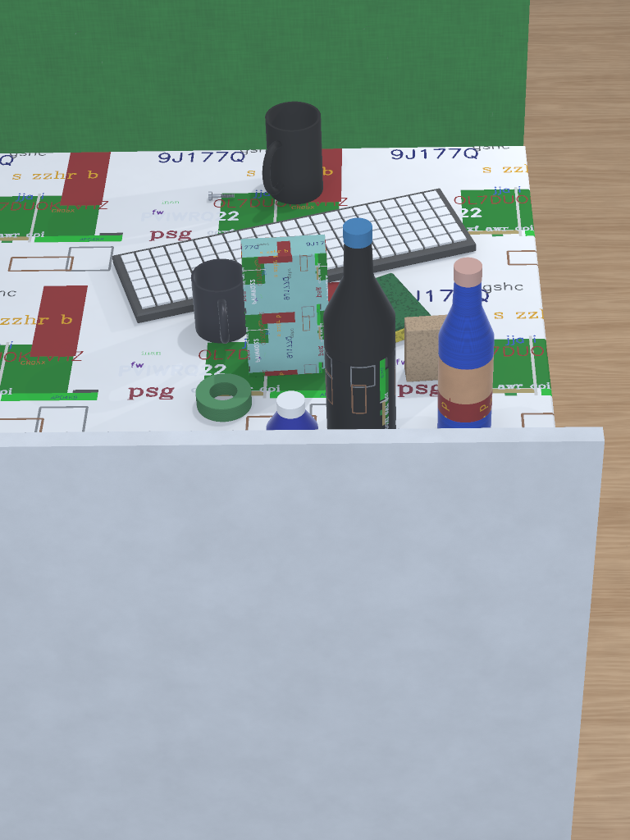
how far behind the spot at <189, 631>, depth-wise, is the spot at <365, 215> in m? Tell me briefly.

About 0.53 m.

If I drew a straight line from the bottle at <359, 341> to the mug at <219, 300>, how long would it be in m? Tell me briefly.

It's about 0.30 m.

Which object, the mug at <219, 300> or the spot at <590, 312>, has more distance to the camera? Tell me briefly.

Looks like the spot at <590, 312>.

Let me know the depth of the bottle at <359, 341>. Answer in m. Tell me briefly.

I'd estimate 2.10 m.

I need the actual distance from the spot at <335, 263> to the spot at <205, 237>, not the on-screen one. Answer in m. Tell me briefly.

Straight line: 0.17 m.

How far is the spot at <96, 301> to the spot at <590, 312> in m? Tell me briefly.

Estimated: 1.34 m.

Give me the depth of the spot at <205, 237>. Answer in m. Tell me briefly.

About 2.54 m from the camera.

